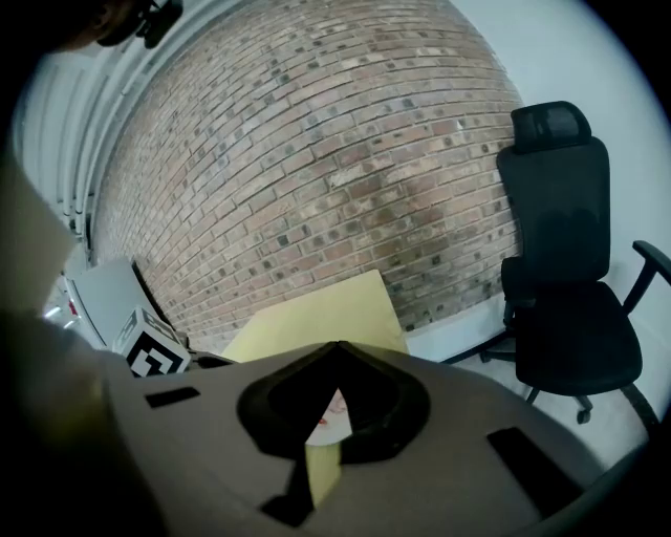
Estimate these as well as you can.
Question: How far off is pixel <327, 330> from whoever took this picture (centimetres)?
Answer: 37.9

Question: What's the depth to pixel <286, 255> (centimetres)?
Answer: 61.9

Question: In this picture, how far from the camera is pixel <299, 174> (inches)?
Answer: 20.1

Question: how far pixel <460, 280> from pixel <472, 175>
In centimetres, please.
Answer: 44.0

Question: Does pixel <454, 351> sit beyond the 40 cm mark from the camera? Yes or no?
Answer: Yes.

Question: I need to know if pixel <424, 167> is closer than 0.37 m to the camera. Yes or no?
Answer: No.

